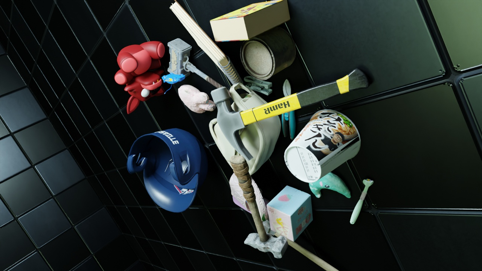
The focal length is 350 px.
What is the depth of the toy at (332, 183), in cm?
81.4
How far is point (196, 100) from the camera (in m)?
0.948
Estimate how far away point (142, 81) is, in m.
0.976
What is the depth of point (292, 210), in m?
0.871
